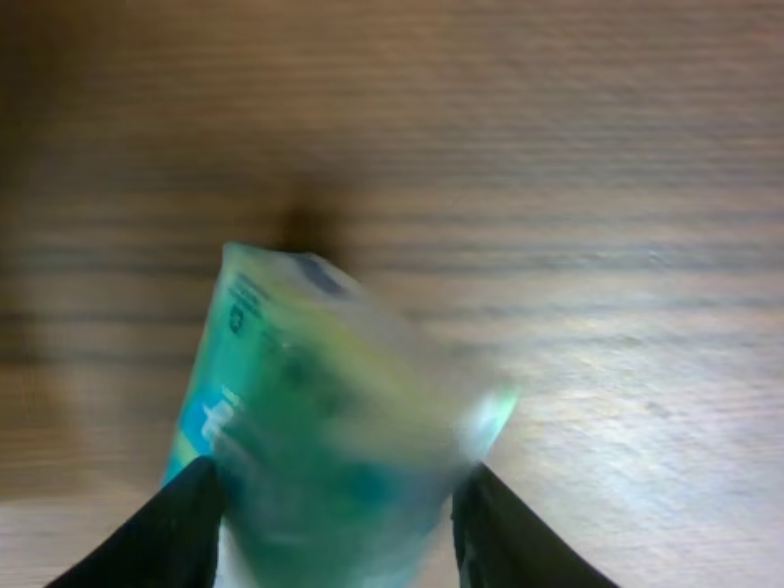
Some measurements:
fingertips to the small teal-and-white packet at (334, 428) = 0.017 m.
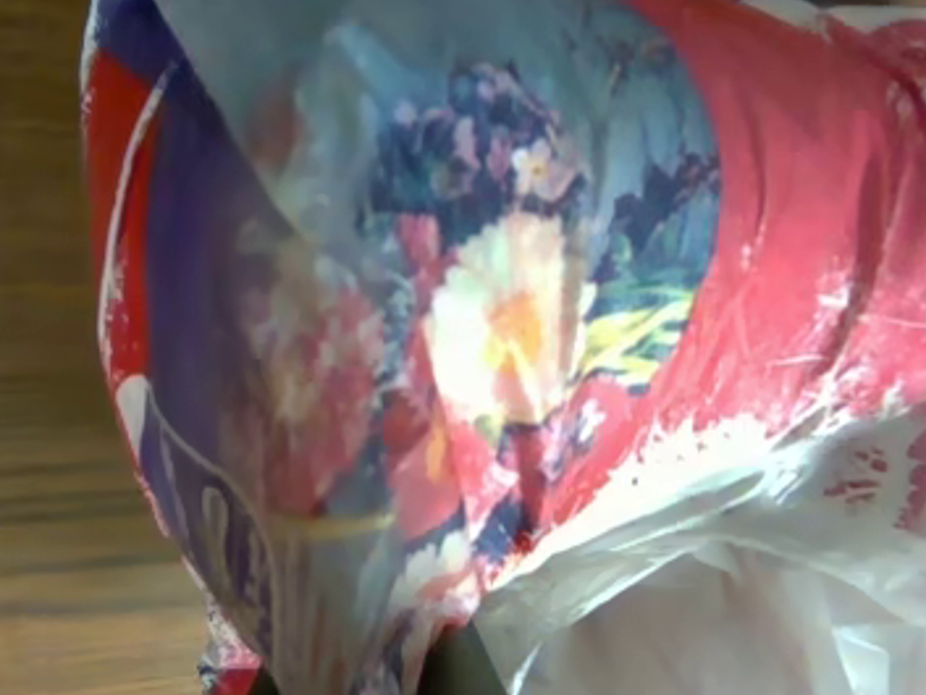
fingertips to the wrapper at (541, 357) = 0.042 m.
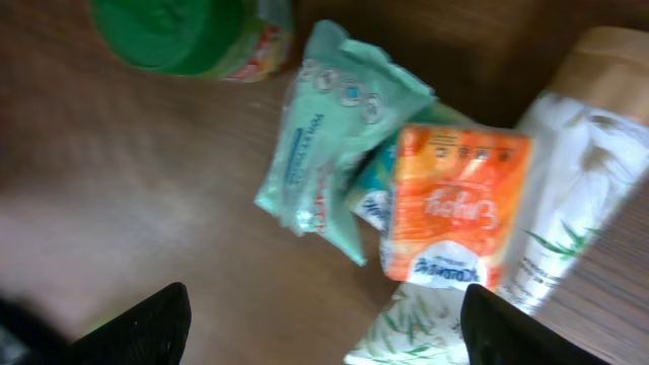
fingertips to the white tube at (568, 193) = 0.112 m.
